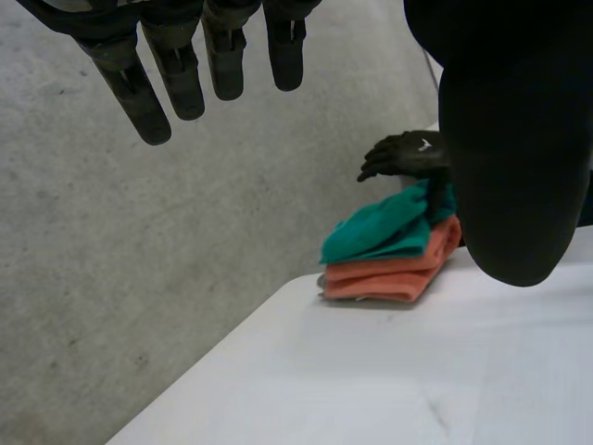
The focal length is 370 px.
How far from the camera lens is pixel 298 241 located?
105.9 centimetres

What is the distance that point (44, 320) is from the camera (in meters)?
0.56

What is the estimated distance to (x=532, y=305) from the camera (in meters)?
0.45

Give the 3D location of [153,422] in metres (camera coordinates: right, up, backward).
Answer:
(-0.231, -0.316, -0.578)

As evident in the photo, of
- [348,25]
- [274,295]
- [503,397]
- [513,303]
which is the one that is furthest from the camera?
[348,25]

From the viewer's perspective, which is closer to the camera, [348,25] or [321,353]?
[321,353]

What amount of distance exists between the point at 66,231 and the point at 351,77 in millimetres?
1291

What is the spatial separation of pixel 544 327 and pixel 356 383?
227 millimetres

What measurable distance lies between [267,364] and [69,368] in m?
0.31

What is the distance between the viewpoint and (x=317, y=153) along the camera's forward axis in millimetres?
1226

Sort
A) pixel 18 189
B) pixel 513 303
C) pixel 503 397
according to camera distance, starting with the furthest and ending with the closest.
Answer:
pixel 18 189
pixel 513 303
pixel 503 397

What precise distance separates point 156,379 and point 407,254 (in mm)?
503

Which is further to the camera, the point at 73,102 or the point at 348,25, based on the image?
the point at 348,25

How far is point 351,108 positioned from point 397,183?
0.42 meters

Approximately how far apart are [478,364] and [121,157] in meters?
0.69

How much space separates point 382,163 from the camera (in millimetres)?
586

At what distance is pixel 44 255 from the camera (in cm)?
57.4

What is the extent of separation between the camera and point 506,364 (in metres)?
0.38

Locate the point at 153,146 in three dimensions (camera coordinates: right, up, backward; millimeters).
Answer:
(-303, 166, -763)

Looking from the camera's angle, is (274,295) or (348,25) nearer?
(274,295)

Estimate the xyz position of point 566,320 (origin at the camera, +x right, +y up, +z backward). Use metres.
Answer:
(0.303, -0.107, -0.406)

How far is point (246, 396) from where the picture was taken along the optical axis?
0.53 meters

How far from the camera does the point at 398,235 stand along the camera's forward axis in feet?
1.92
